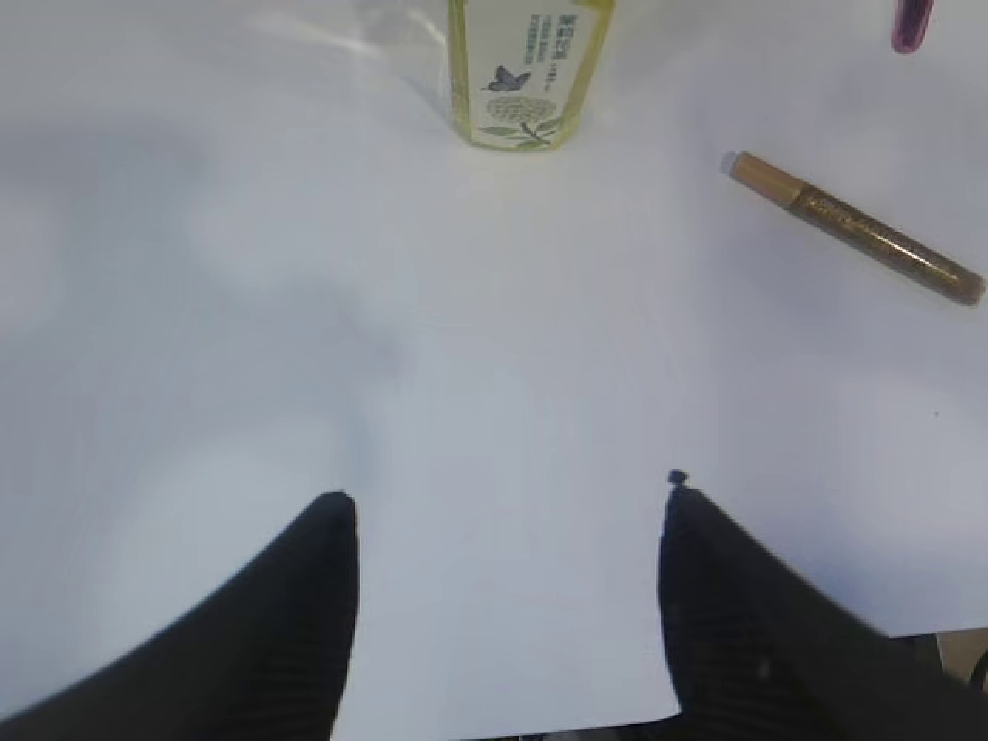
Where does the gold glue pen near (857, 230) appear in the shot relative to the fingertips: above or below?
above

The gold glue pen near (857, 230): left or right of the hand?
right

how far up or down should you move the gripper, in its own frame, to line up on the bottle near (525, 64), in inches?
3 up

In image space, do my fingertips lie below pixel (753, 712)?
no

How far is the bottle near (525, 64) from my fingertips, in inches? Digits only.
8

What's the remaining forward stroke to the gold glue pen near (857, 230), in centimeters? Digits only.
25

